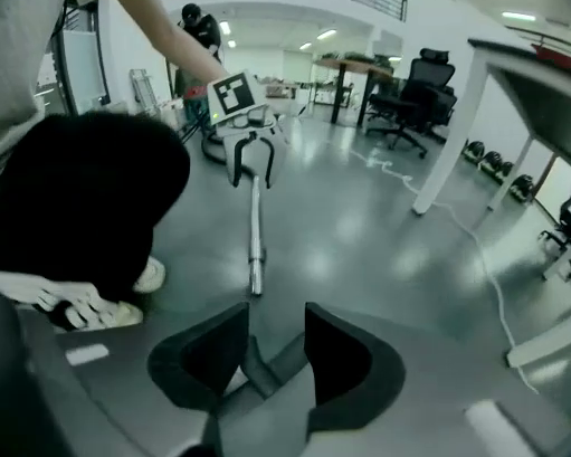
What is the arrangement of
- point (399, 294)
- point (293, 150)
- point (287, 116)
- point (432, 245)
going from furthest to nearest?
point (287, 116), point (293, 150), point (432, 245), point (399, 294)

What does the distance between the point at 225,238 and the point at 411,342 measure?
554mm

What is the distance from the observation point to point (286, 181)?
2.401 ft

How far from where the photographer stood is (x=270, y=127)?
10.92 inches

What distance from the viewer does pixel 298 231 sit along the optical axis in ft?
1.72

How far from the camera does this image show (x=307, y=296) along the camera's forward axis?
0.38m

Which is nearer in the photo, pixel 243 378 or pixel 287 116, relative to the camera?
pixel 243 378

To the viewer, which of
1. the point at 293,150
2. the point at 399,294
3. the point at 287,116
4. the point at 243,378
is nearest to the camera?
the point at 243,378

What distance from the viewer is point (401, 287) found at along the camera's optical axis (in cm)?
40.2

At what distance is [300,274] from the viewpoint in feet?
1.38

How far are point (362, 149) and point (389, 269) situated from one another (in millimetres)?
1099

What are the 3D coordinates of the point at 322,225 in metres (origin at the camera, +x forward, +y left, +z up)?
(0.552, -0.122, 0.011)

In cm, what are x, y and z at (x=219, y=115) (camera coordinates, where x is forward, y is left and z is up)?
(24.3, 11.1, 19.2)

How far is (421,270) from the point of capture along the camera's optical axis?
17.44 inches

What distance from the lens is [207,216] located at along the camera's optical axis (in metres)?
0.54

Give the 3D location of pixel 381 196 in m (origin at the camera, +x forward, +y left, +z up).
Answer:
(0.721, -0.446, 0.148)

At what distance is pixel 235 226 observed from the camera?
1.706 ft

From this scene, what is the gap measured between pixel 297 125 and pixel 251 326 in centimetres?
178.5

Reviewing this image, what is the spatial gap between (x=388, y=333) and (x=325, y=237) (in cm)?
30.8

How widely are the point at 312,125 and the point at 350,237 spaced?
157.7 centimetres

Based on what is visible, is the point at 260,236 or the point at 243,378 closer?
the point at 243,378

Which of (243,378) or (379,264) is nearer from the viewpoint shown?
(243,378)

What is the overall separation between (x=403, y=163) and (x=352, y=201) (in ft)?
2.81
